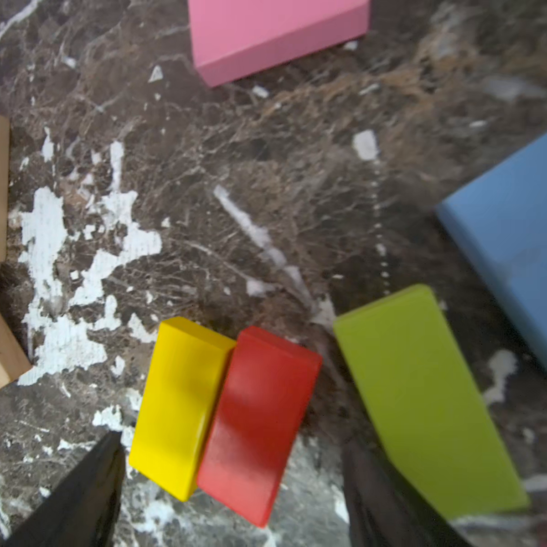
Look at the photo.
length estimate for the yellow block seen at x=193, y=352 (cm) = 6
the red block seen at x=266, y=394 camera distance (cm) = 11
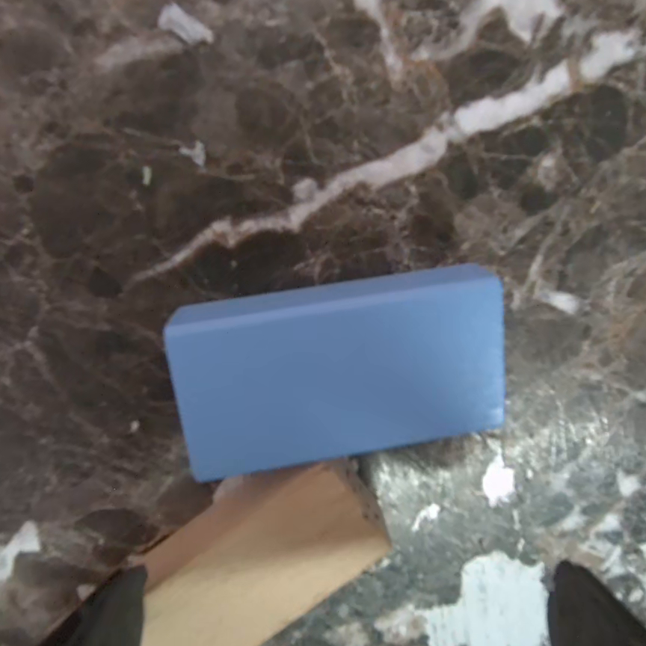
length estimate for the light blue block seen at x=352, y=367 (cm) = 6
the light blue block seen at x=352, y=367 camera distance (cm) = 9
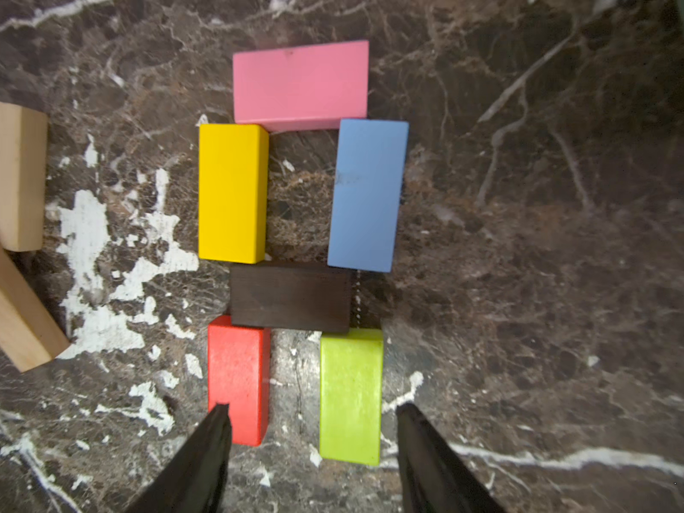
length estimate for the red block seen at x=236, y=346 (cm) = 6
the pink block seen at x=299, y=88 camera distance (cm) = 13
